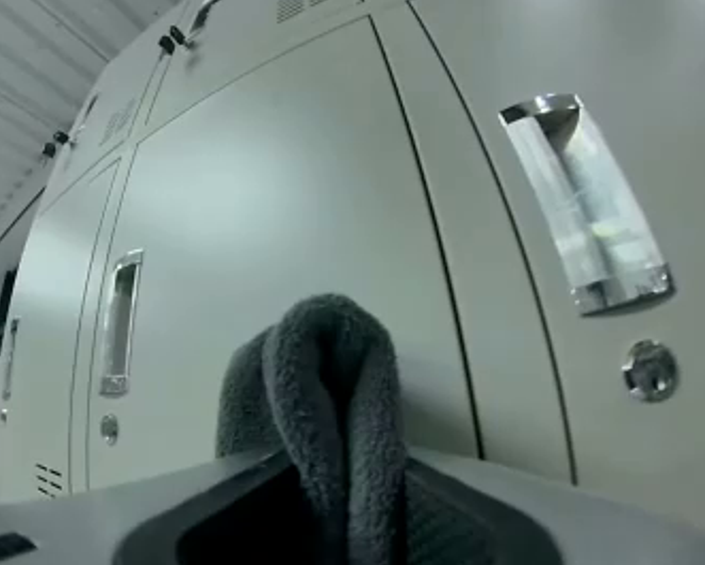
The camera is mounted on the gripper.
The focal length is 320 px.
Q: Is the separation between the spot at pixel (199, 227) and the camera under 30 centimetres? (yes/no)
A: yes
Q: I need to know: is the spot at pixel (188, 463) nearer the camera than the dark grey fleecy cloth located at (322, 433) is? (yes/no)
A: no
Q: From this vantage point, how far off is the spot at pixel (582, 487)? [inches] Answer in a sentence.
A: The z-distance from the camera to the spot at pixel (582, 487) is 3.4 inches.
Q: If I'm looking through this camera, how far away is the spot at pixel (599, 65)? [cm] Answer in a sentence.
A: In camera coordinates, the spot at pixel (599, 65) has a depth of 13.1 centimetres.
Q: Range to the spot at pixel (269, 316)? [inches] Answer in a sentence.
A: From where the picture was taken, the spot at pixel (269, 316) is about 6.0 inches away.
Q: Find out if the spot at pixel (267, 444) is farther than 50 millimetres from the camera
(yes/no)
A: yes
